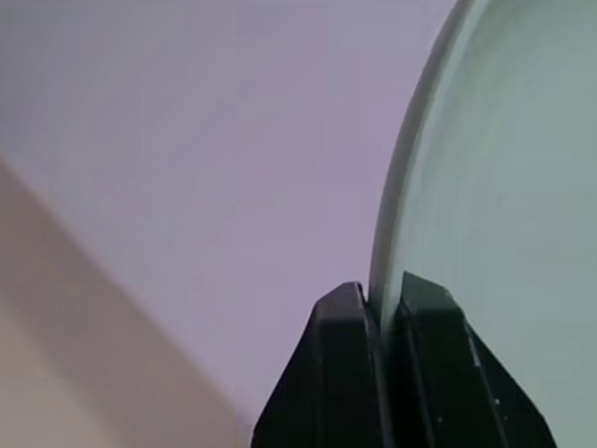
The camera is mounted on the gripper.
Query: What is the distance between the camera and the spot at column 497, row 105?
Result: 116mm
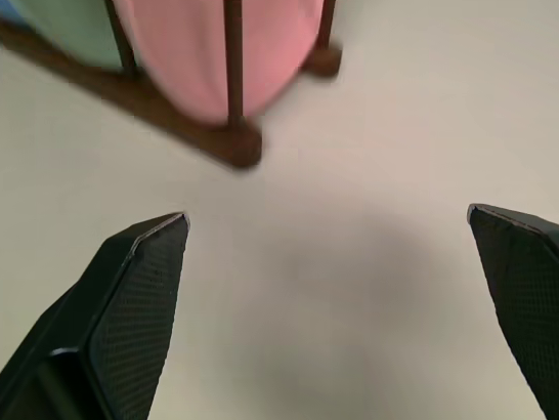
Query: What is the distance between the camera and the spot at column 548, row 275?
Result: 70mm
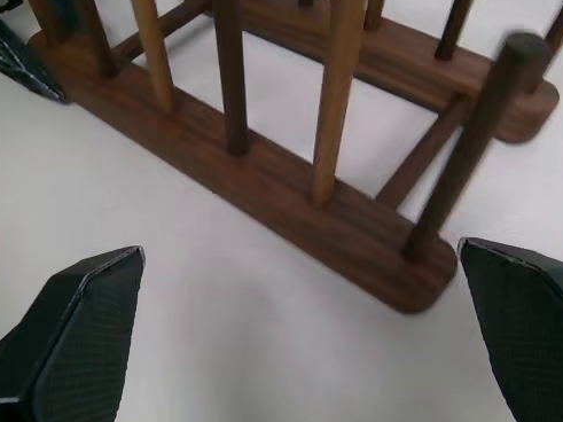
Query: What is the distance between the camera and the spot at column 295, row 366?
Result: 141mm
